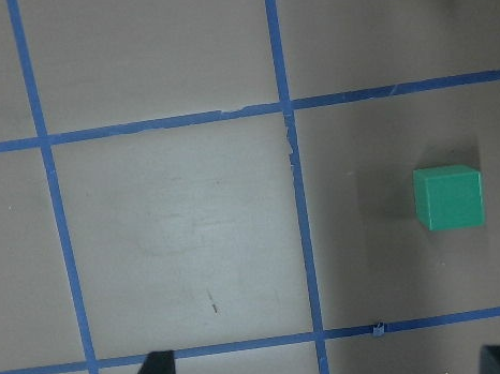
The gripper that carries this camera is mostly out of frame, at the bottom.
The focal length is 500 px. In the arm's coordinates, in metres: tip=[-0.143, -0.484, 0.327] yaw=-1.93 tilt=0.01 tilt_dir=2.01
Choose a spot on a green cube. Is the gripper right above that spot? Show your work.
Green cube: at (447, 190)
Going straight down, the gripper lands at: (301, 199)
Offset right in the image ≈ 0.128 m
Offset up in the image ≈ 0.013 m
Image right, in the arm's axes = (cos(yaw), sin(yaw)) = (cos(-1.93), sin(-1.93)) = (-0.352, -0.936)
Image up, in the arm's axes = (-sin(yaw), cos(yaw)) = (0.936, -0.352)
Move = offset right * image right + offset up * image up = 0.128 * (-0.352, -0.936) + 0.013 * (0.936, -0.352) = (-0.033, -0.124) m
Target = tip + move = (-0.143, -0.484) + (-0.033, -0.124) = (-0.176, -0.608) m
Length of the move = sqrt((-0.033)^2 + (-0.124)^2) = 0.128 m
Lined up (within 0.02 m)? 0.128 >= 0.02, so no
